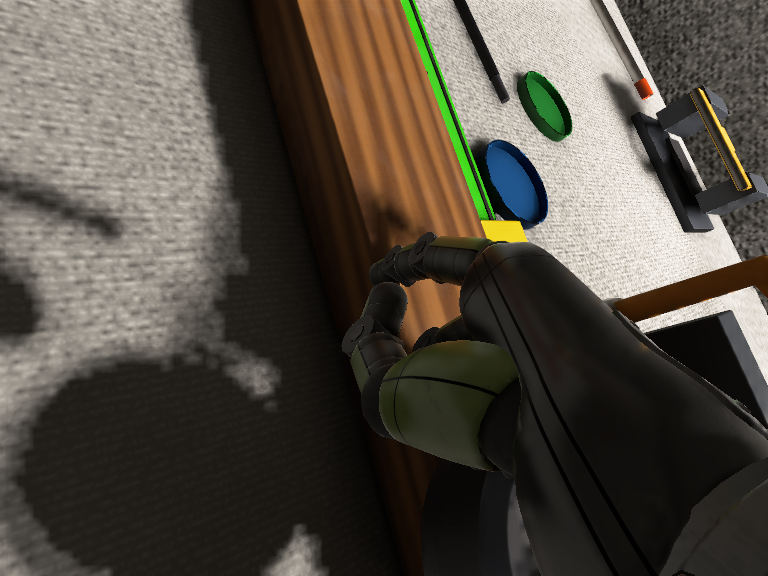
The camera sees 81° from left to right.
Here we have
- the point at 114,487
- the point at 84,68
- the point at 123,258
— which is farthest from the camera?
the point at 84,68

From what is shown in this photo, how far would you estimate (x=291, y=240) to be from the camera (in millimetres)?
316

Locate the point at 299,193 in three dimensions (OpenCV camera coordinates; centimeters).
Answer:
(-6.2, -7.0, 33.4)

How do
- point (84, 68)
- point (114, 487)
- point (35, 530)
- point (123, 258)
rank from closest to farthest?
point (35, 530) < point (114, 487) < point (123, 258) < point (84, 68)

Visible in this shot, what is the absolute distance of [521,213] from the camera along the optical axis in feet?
1.69

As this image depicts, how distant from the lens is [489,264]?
130 mm

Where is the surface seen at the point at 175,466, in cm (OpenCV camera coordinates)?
(-10.4, 8.9, 22.7)

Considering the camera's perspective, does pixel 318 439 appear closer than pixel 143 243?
No

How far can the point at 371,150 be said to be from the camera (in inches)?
12.12

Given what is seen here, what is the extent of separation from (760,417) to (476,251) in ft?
0.91

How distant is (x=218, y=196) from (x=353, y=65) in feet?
0.45

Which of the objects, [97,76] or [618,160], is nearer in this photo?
[97,76]

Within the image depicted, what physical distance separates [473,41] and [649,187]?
0.47 m

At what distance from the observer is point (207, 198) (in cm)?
28.9

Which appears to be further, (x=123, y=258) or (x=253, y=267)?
(x=253, y=267)

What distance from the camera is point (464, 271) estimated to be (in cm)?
15.0

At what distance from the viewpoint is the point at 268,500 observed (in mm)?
247

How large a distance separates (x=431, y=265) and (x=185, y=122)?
219mm

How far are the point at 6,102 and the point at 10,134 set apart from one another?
0.064 feet

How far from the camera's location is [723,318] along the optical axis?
31.4cm

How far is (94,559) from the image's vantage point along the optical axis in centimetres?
19.6

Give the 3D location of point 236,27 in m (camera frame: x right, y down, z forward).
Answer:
(-0.116, -0.204, 0.356)

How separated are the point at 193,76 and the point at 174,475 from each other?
258 mm
